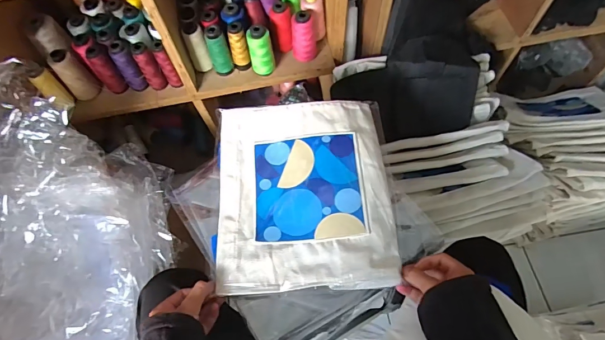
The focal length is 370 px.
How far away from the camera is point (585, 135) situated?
2.869ft

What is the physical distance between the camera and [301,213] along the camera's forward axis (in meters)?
0.519

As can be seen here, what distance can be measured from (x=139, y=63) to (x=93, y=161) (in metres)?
0.221

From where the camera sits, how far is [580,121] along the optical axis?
0.895 meters

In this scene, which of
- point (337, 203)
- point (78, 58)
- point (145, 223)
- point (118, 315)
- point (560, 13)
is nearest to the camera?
point (337, 203)

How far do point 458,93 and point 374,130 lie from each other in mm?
274

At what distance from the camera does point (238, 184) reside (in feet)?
1.787

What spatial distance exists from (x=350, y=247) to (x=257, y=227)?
133 millimetres

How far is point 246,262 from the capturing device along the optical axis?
1.593 feet

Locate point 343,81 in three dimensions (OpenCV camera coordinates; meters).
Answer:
(0.094, -0.201, 0.839)

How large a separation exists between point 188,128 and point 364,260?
2.597 feet

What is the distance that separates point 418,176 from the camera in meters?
0.782

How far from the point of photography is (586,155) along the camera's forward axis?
86.4cm

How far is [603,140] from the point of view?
87.2 cm

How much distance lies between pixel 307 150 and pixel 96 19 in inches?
22.94

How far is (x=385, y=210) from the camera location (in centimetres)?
51.1

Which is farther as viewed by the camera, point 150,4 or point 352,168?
point 150,4

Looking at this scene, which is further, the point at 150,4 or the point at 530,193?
the point at 530,193

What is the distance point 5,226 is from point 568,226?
1202mm

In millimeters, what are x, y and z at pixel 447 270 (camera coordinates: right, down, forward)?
(182, 127, 462)

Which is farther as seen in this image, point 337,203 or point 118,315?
point 118,315

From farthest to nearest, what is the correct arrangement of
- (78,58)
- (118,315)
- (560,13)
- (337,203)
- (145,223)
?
(560,13)
(78,58)
(145,223)
(118,315)
(337,203)

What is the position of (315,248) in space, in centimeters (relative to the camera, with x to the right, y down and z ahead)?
(1.8, 10.6, 49.1)
